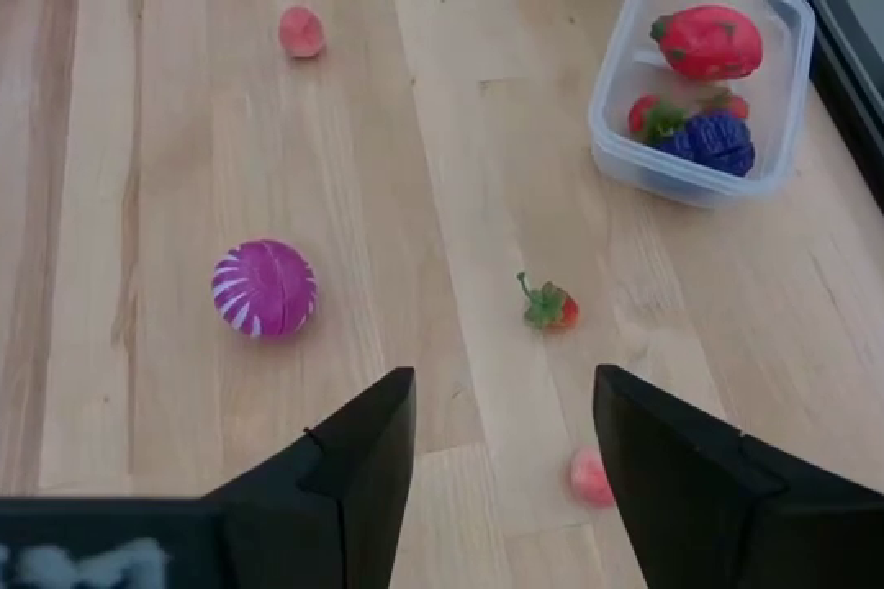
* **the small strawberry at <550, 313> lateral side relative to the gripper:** Right.
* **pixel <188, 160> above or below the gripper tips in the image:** Above.
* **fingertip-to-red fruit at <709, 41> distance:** 34.7 cm.
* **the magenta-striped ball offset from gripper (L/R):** Left by 11.1 cm.
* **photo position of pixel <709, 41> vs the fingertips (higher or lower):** Higher.
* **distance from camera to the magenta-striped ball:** 27.6 cm.
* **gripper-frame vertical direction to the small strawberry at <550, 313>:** Down.
